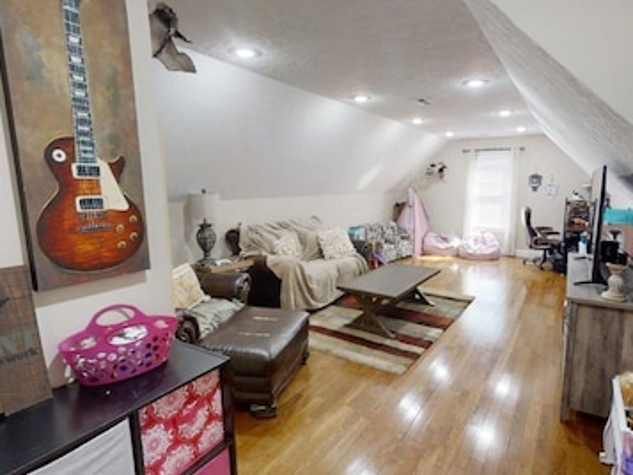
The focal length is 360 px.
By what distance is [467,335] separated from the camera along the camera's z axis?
3187 mm

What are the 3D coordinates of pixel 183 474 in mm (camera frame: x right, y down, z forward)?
(-346, 651, 1074)

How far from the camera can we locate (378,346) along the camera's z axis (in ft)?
10.1

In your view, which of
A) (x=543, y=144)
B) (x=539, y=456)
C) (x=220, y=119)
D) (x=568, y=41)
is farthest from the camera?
(x=543, y=144)

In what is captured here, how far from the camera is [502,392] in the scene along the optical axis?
2308mm

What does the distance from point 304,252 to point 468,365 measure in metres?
2.54

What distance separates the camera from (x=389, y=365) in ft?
9.04

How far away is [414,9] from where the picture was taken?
1.79 m

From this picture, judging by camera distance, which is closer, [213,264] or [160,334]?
[160,334]

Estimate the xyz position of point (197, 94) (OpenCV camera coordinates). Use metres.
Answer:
(-0.87, -1.12, 2.98)

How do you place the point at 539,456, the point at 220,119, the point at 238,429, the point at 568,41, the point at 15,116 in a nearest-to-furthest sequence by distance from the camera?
the point at 15,116, the point at 568,41, the point at 539,456, the point at 238,429, the point at 220,119

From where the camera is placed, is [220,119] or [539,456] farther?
[220,119]

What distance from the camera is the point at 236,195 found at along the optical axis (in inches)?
173

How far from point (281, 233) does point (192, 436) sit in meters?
3.55

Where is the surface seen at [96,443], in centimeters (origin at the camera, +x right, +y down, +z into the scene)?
(-46, 45, 88)

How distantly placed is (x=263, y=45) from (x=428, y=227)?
551 centimetres

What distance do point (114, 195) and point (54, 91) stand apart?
0.28 metres

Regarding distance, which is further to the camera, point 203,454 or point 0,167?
point 203,454

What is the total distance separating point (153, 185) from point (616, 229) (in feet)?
12.7

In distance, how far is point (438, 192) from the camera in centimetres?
703

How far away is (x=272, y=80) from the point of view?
3.12 m

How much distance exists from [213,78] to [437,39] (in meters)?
1.69

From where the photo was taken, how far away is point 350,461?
1.87 meters
